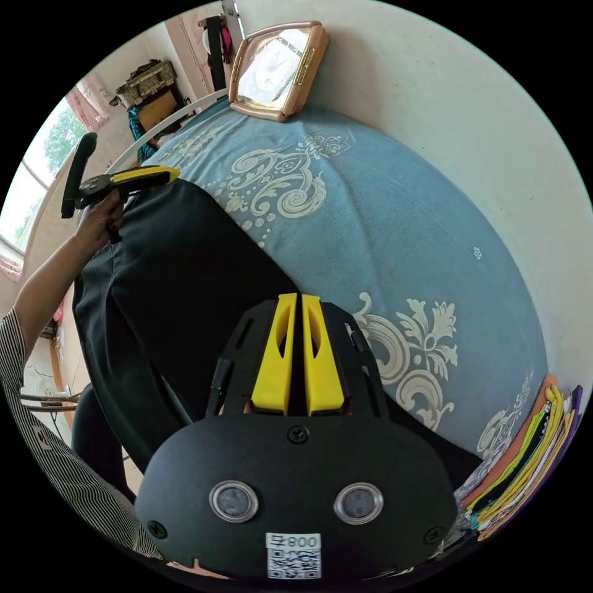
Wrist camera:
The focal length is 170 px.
Input: The surface at (x=388, y=288) further away than the surface at (x=273, y=186)?
Output: No
Input: Can you tell me whether the surface at (x=346, y=172) or the surface at (x=443, y=232) is closer to the camera?
Output: The surface at (x=443, y=232)
Input: Looking at this photo, what's the depth of the surface at (x=281, y=206)? Roughly is fine.
Output: 290 mm
Input: What's the depth to the surface at (x=192, y=213)? Roughly is fine.
Output: 292 mm
Input: Say the depth of the surface at (x=220, y=244). Roughly is fine.
Output: 272 mm
